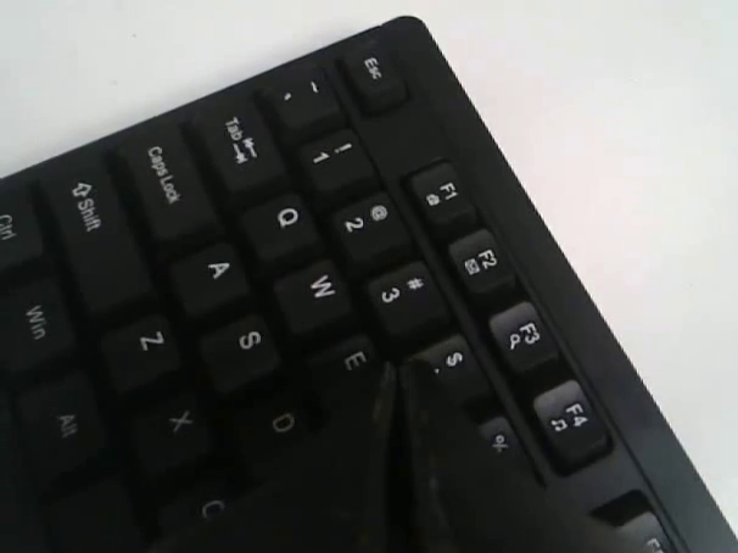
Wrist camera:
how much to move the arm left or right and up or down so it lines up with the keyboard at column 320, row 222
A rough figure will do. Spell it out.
left by two centimetres and up by three centimetres

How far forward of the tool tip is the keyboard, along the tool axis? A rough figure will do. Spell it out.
four centimetres

